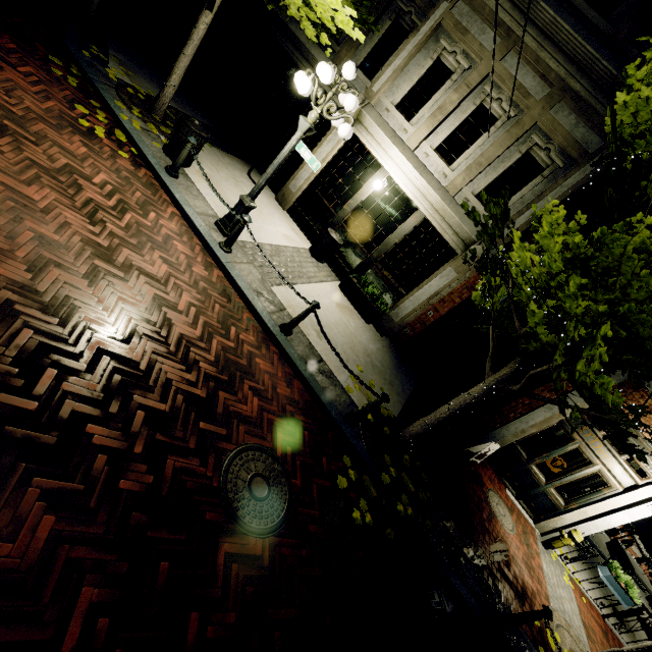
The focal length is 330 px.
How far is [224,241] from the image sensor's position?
6.20 metres

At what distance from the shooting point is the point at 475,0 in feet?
24.2

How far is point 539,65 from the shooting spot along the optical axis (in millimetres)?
7074

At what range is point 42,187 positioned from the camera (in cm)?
426

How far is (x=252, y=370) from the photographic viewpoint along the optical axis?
16.3ft

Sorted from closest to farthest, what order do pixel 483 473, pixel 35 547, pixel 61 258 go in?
pixel 35 547
pixel 61 258
pixel 483 473

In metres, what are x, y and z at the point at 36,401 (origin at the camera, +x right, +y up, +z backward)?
(-2.50, -0.65, -2.81)

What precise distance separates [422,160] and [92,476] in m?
9.20

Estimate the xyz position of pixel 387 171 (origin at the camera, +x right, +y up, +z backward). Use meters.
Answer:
(1.67, 4.19, -8.85)

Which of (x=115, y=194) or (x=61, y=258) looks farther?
(x=115, y=194)

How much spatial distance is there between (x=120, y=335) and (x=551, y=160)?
9.10 metres

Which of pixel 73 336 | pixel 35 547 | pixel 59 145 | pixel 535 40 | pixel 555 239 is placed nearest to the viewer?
pixel 35 547

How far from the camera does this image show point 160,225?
18.2 ft

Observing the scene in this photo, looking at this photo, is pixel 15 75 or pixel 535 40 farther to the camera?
pixel 535 40

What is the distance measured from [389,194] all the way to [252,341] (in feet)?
19.9

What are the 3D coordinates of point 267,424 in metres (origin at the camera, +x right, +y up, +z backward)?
(-0.81, -1.37, -4.53)

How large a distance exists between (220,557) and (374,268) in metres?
7.88

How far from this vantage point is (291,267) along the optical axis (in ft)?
26.3

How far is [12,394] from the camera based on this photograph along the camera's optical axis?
273 cm

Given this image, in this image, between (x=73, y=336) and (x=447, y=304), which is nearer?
(x=73, y=336)

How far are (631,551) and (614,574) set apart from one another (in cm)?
1278

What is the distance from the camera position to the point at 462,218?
314 inches

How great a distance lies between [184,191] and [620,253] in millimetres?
7105
